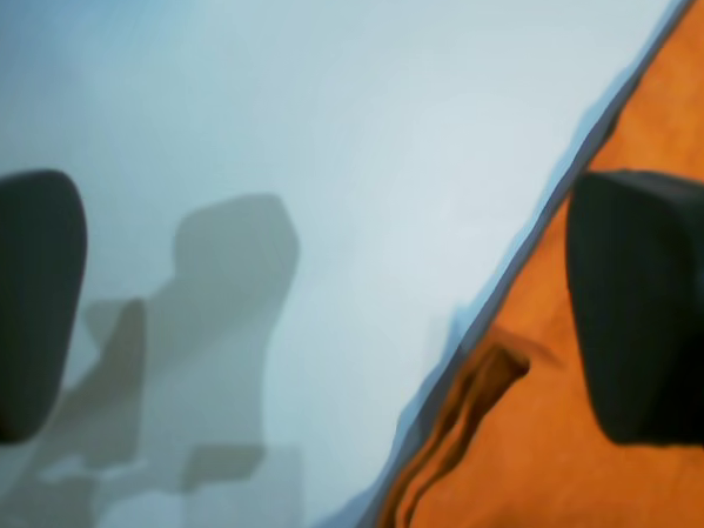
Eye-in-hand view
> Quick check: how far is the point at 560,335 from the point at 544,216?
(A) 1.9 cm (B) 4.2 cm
B
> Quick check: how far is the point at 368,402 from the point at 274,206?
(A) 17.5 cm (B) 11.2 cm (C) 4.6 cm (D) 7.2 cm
D
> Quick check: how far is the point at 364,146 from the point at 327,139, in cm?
1.2 cm
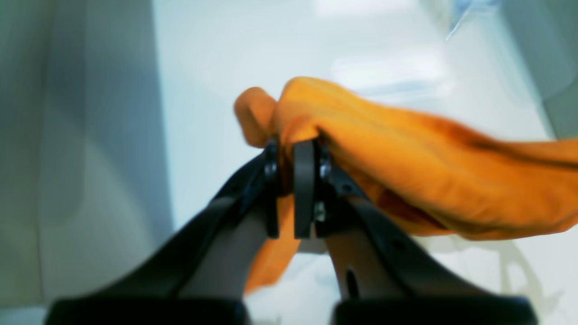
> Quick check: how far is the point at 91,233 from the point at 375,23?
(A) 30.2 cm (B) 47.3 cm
B
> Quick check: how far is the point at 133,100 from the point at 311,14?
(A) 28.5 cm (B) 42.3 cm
A
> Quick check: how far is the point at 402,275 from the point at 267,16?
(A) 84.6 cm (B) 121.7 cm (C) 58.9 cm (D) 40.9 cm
D
